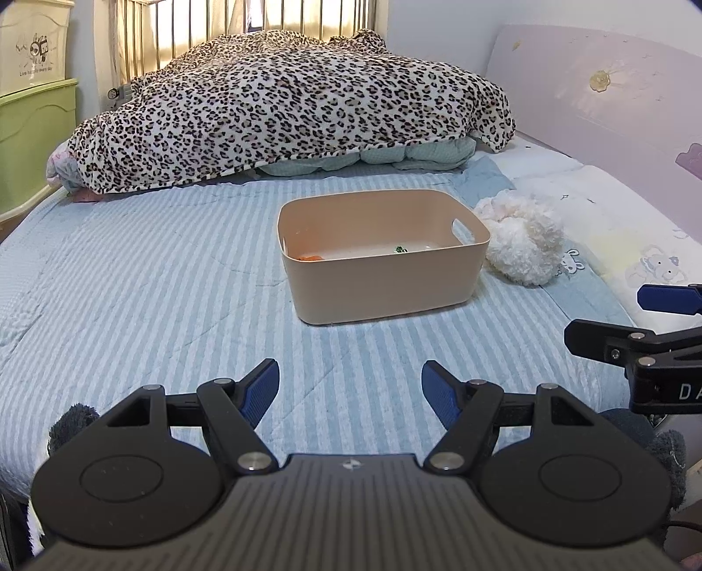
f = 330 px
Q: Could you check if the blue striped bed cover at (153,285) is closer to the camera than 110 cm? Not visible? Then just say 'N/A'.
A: Yes
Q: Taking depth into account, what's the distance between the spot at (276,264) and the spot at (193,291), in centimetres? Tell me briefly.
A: Between the spot at (276,264) and the spot at (193,291), the distance is 15.3 cm.
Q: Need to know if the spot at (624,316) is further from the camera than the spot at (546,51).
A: No
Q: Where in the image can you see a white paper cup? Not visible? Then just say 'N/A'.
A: N/A
